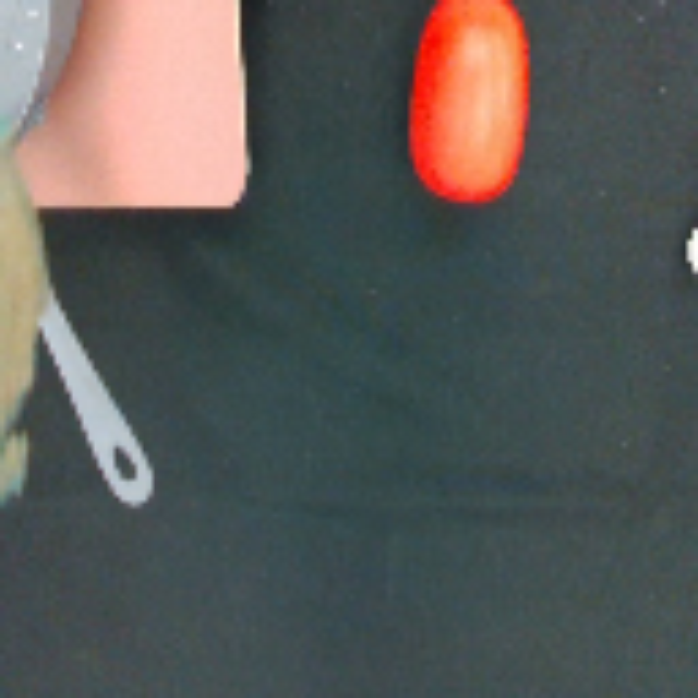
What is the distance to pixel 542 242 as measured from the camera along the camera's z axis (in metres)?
0.322

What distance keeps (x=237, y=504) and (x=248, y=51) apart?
175mm

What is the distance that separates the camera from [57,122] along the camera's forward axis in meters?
0.265

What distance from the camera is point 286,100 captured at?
11.75 inches

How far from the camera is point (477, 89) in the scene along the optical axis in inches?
10.32

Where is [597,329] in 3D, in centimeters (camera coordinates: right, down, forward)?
(12.5, -1.0, 33.6)

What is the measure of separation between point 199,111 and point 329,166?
0.067 meters

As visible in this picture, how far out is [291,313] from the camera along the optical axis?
12.95 inches

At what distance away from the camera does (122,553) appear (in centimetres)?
36.8

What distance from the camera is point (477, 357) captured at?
1.114 feet

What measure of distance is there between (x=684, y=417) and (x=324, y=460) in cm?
19.0

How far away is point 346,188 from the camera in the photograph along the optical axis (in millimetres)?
312

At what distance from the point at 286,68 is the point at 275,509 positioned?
0.173m

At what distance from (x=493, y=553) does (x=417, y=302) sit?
123 millimetres

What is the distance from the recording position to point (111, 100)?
0.264 m

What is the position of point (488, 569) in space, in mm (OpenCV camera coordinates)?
(80, 91, 379)

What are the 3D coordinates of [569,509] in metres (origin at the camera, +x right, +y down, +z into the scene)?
(0.122, 0.064, 0.369)

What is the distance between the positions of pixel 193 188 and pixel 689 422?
0.268 metres
